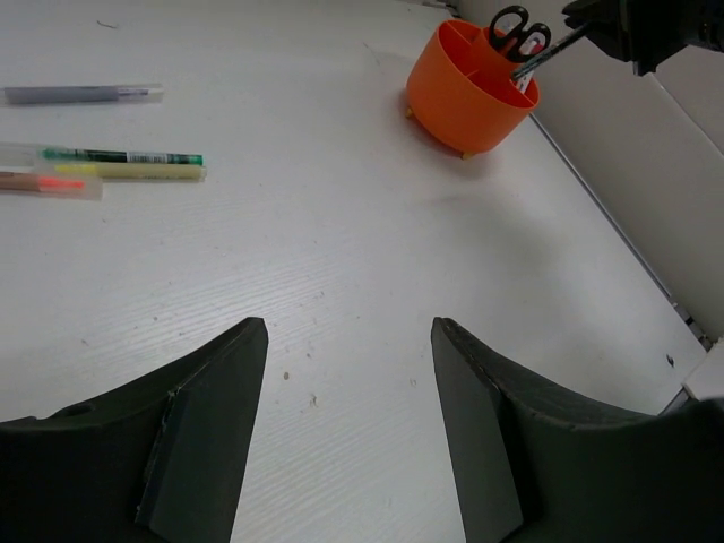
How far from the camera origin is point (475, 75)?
0.513 metres

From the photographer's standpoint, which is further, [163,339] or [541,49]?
[541,49]

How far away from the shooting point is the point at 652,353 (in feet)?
1.781

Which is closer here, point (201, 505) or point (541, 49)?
point (201, 505)

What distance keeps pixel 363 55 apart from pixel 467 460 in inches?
23.27

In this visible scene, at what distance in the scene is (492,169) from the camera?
59.0 centimetres

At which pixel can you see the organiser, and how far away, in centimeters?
[464,95], 48.4 centimeters

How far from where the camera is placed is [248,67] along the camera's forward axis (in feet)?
1.543

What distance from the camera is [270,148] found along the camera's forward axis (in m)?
0.427

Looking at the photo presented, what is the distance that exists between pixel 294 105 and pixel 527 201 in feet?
1.064

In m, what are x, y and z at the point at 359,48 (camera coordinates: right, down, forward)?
(-0.008, -0.309, 0.591)

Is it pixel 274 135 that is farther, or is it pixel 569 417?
pixel 274 135

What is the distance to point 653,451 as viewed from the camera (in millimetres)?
41

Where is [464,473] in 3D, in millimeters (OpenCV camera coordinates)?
(24, 46, 105)

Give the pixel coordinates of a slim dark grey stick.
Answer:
(553, 48)

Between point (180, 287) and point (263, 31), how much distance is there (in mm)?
355

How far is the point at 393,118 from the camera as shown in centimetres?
54.4

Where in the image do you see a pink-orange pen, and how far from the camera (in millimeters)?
[45, 183], 305 millimeters

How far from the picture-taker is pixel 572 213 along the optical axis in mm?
629

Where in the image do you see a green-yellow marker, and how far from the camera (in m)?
(126, 163), 0.338 m

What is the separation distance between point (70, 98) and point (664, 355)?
689 mm

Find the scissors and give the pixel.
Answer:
[518,24]

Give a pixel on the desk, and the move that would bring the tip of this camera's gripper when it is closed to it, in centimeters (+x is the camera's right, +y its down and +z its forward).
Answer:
(341,226), offset (-1.7, -6.4, 26.7)
